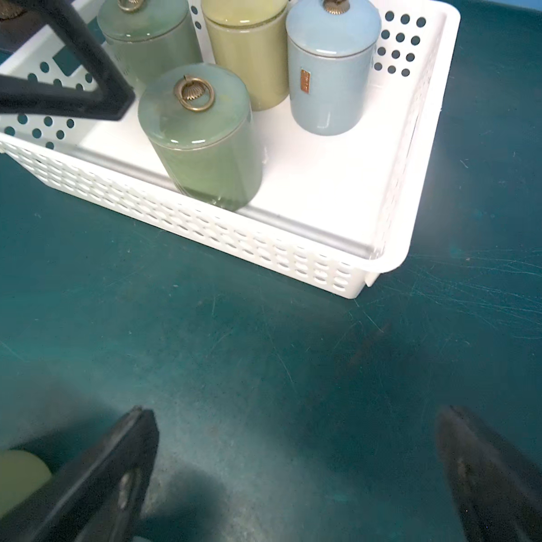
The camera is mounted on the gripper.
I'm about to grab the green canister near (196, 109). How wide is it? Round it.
Edge to edge, the green canister near (196, 109) spans 7 centimeters.
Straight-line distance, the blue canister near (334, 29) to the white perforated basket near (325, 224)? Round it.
A straight line from the blue canister near (334, 29) to the white perforated basket near (325, 224) would be 15 centimeters long.
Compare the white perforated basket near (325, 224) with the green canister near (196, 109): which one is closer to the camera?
Of the white perforated basket near (325, 224) and the green canister near (196, 109), the one in front from the camera's view is the green canister.
